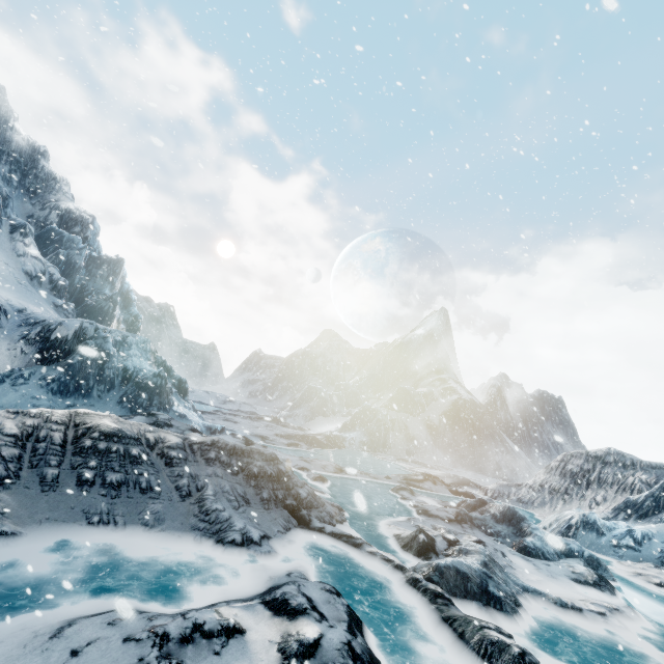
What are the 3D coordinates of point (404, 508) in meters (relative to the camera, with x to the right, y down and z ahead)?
(3.07, 7.53, 14.13)

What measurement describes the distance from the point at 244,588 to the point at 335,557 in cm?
296

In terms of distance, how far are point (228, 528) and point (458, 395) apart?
174 feet

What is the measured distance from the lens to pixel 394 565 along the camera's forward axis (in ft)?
24.0

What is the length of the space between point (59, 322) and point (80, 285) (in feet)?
56.9

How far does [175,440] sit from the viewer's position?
31.0ft

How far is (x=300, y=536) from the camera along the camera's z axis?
801cm

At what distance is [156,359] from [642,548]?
28.3 m

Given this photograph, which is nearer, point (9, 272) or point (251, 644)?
point (251, 644)

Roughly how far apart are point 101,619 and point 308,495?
6409 millimetres

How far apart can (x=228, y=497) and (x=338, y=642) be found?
15.8 ft

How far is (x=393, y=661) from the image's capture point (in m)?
4.74

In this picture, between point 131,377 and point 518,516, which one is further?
point 131,377

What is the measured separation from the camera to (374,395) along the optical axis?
6400 cm

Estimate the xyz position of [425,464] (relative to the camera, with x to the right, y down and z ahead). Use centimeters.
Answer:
(992, 1397, 3506)

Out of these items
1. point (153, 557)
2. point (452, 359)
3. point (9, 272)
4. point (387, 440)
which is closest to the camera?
point (153, 557)

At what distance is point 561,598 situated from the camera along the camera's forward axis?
776 cm

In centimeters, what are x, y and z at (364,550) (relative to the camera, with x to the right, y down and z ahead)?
(77, 517, 786)

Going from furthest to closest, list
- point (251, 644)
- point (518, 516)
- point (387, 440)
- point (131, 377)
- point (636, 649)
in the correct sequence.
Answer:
point (387, 440) > point (131, 377) > point (518, 516) > point (636, 649) > point (251, 644)

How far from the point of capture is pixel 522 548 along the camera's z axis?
10.8m

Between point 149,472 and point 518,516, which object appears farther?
point 518,516

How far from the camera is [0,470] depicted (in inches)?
239

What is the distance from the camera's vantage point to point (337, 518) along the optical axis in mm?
9625
